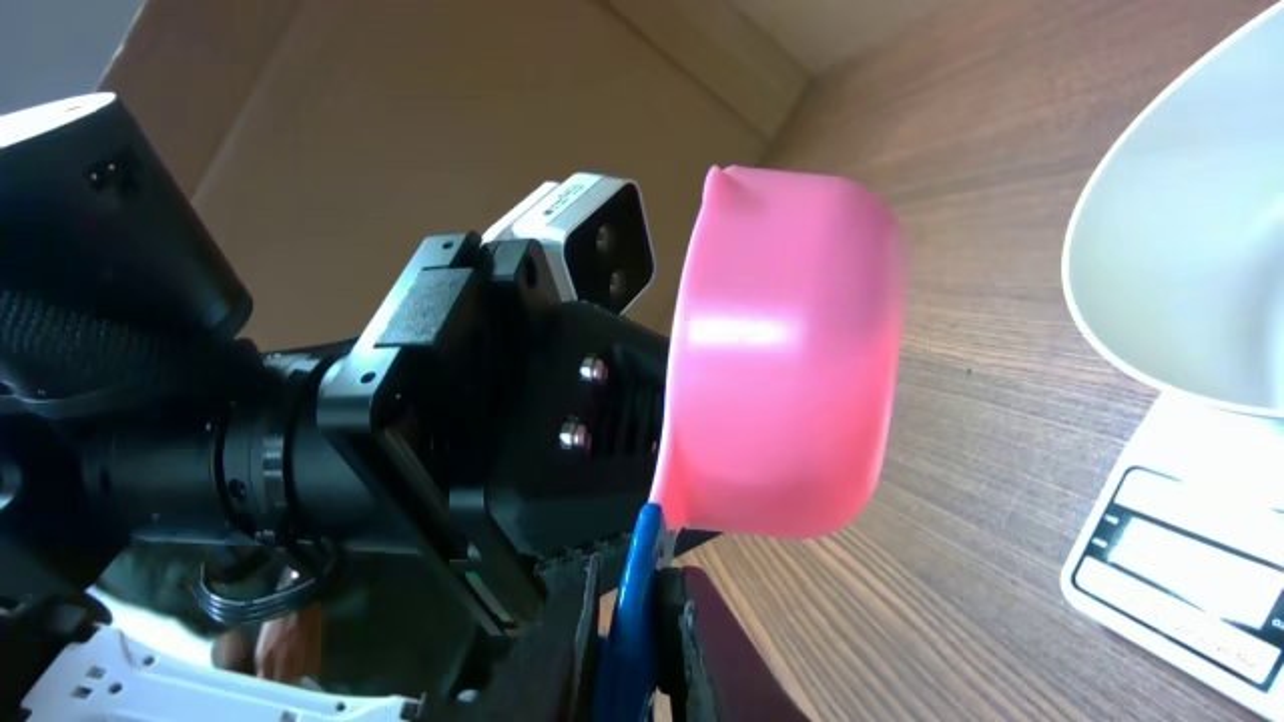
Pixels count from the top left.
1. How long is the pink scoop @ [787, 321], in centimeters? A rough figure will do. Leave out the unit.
6
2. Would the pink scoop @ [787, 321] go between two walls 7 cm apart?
yes
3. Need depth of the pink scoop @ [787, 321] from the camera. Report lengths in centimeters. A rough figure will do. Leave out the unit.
10
